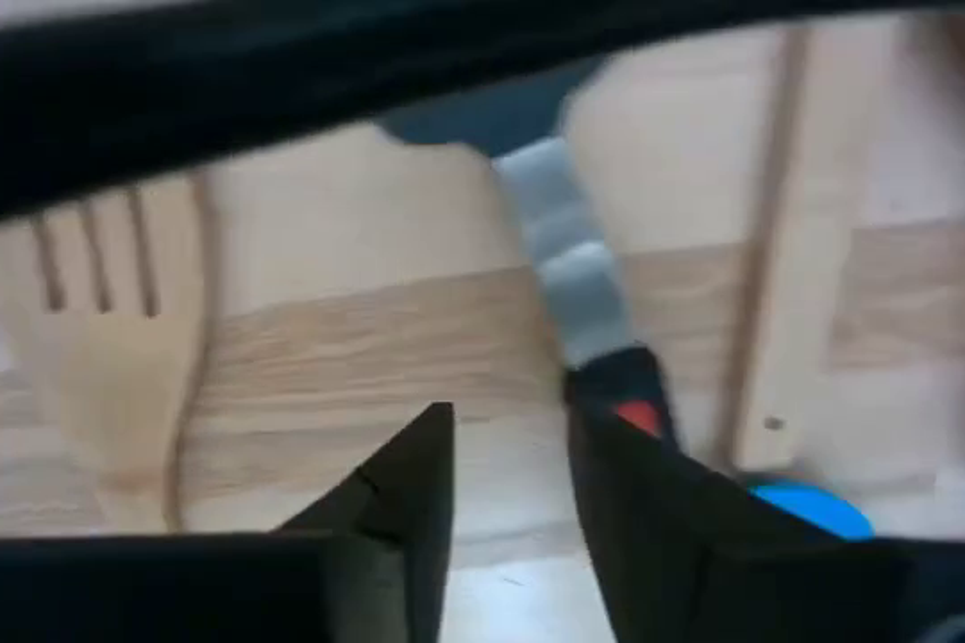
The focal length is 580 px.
**From this vantage point, how far off is the grey-headed turner at (554, 250)?**
5.4 inches.

**Side offset from my fingertips to the grey-headed turner at (554, 250)?**
Right: 0.4 inches.

